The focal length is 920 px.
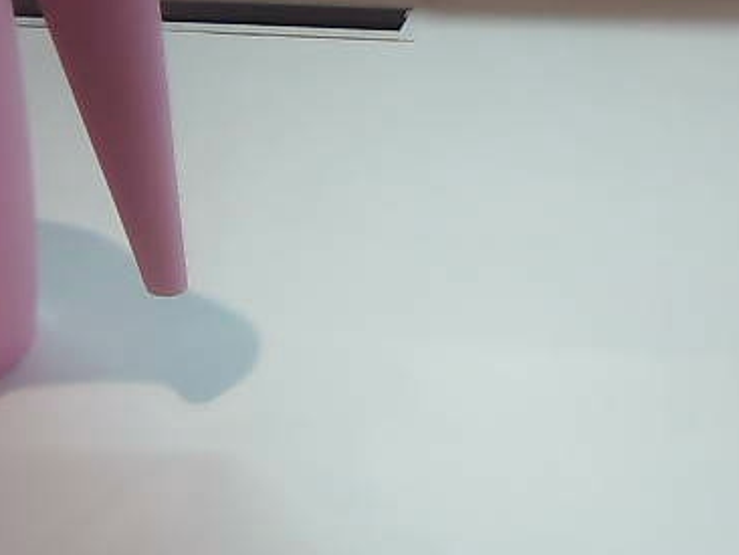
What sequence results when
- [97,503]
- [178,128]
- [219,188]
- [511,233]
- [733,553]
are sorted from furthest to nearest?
[178,128], [219,188], [511,233], [97,503], [733,553]

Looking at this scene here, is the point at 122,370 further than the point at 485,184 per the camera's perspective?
No

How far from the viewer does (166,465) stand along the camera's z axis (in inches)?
12.05

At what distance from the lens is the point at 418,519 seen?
0.902ft

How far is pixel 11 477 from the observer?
12.13 inches

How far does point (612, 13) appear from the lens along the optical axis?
0.663 meters

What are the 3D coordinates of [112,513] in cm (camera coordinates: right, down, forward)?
(-7.8, 7.2, 29.0)

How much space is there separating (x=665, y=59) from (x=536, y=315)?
0.298 meters

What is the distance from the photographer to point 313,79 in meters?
0.586

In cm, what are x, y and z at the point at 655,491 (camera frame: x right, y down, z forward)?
(8.9, 6.7, 27.6)

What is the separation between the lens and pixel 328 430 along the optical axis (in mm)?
312

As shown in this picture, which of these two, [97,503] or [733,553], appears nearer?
[733,553]

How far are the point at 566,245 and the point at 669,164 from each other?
0.100 metres

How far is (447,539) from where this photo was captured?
10.54 inches

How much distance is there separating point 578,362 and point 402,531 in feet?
0.331

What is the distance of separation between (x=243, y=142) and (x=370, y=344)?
20.0 centimetres

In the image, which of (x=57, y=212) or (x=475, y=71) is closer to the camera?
(x=57, y=212)

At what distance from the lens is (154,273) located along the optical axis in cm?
30.0

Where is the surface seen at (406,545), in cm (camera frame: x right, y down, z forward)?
(1.1, 7.9, 26.7)

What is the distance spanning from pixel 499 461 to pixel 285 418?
0.251ft

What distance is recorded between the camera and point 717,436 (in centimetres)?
29.3

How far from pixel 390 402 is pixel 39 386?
0.127 metres

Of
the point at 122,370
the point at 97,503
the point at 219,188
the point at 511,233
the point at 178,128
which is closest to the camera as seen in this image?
the point at 97,503
